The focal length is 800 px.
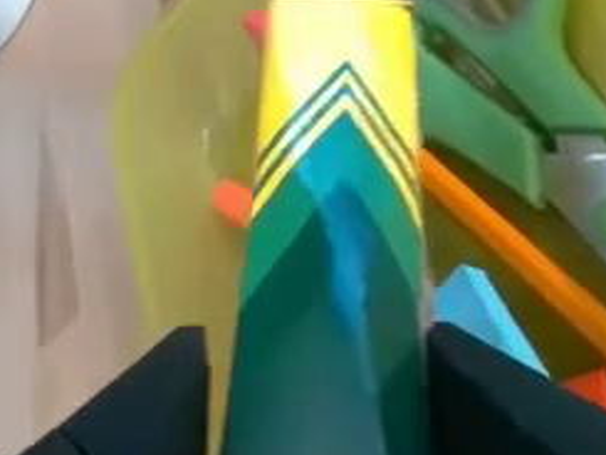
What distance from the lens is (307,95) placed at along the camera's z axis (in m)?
0.112

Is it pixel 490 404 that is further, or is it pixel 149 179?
pixel 149 179

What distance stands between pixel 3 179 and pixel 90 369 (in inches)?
5.78

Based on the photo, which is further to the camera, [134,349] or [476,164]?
[134,349]

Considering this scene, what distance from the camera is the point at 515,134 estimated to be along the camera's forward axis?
181 mm

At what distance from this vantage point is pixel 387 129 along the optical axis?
0.361 feet

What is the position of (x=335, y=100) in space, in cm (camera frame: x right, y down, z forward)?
(0.4, -1.8, 11.1)

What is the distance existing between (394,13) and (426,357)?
5.3cm

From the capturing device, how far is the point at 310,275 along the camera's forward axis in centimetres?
9.9

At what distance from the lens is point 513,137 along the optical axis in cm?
18.1

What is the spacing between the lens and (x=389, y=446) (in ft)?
0.292

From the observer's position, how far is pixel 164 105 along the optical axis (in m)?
0.250

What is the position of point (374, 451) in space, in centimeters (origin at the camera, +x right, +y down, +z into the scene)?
(0.8, 2.4, 8.8)

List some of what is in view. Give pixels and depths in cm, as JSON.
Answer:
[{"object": "orange pencil", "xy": [604, 342], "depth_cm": 15.5}]

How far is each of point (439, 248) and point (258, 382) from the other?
0.107 m

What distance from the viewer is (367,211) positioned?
103 mm

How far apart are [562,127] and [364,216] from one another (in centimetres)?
8.9

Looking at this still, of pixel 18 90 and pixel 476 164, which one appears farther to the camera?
pixel 18 90
